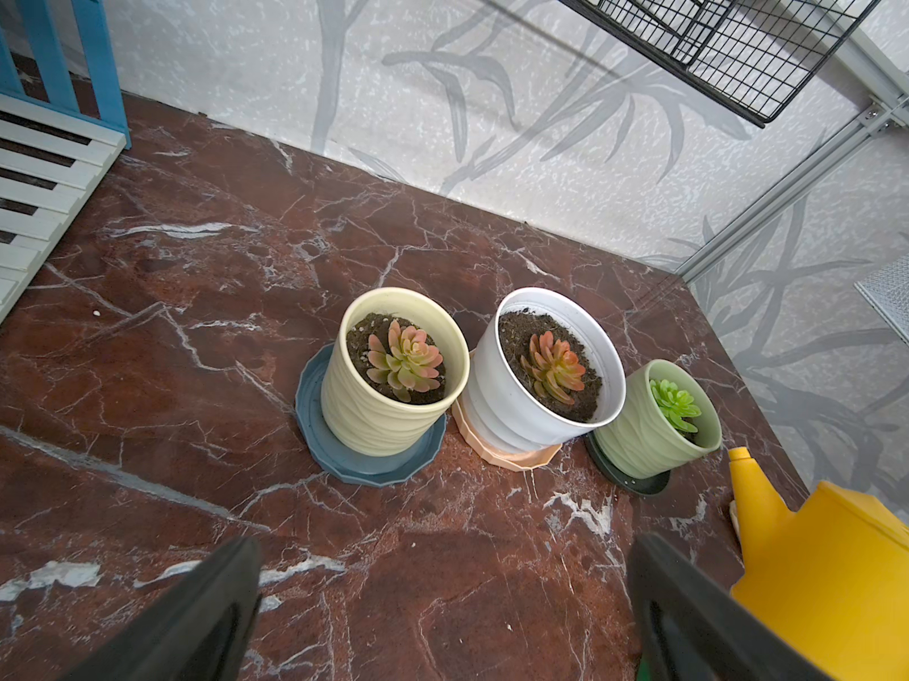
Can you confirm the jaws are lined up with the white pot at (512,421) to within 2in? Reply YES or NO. NO.
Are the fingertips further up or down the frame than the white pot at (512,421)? Down.
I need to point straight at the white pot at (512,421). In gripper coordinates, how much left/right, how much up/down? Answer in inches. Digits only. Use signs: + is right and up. (+2.4, -4.4)
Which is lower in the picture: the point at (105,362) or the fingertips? The fingertips.
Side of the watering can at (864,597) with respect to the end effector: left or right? right
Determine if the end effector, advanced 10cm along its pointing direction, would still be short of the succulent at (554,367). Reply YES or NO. YES.
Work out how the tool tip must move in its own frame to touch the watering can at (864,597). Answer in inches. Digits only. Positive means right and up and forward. (+11.0, -6.6, +3.5)
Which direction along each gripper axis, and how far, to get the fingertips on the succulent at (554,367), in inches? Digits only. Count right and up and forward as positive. (+4.0, -3.5, +9.2)
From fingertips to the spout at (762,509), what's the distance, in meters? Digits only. 0.366
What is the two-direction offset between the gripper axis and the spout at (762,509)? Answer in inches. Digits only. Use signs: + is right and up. (+10.8, -7.1)
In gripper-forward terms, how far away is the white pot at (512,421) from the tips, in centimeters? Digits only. 19.0
